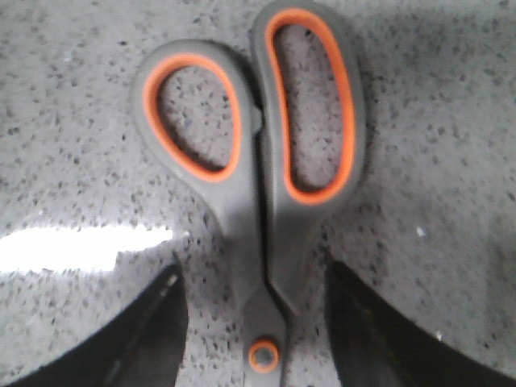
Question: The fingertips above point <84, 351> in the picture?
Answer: Yes.

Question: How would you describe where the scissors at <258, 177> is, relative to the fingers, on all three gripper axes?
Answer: 1 millimeter left, 26 millimeters up and 28 millimeters forward from the fingertips.

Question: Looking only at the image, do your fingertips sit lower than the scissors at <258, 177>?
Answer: Yes.

